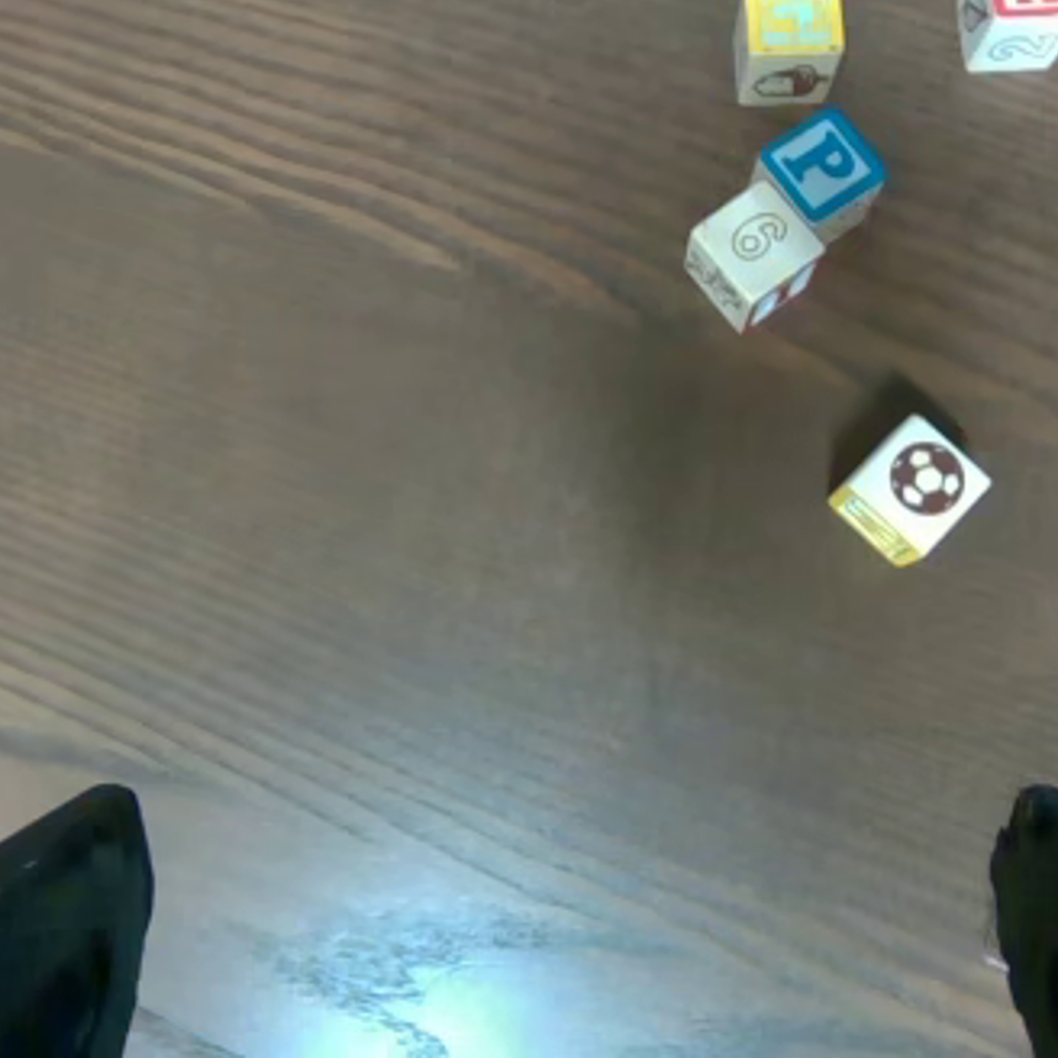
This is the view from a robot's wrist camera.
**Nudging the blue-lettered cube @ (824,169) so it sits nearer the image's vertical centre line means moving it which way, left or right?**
left

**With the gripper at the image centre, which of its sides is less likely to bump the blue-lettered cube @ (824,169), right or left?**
left

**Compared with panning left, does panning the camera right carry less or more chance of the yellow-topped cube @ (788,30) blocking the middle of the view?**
more

